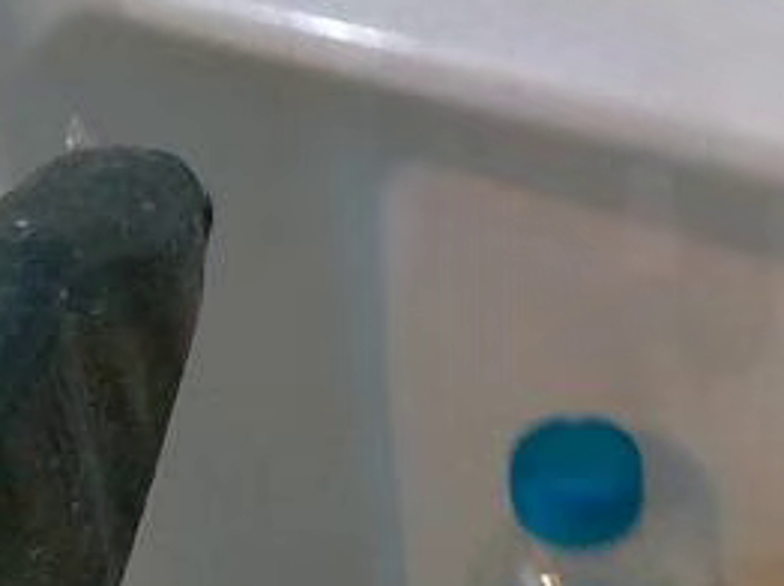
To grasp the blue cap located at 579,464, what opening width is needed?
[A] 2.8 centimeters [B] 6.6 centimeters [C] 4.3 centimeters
A
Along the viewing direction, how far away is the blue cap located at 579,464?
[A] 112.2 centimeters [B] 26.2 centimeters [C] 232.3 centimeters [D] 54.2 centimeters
B
